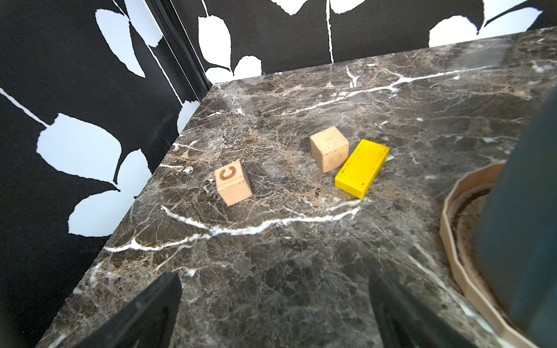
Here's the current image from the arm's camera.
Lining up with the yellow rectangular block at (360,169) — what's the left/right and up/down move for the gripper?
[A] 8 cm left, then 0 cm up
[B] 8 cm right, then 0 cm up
[B]

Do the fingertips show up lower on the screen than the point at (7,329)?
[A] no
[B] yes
[A]

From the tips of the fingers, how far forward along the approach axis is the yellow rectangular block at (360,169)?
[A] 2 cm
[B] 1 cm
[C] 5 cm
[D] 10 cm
[D]

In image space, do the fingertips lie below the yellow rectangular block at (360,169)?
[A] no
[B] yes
[B]

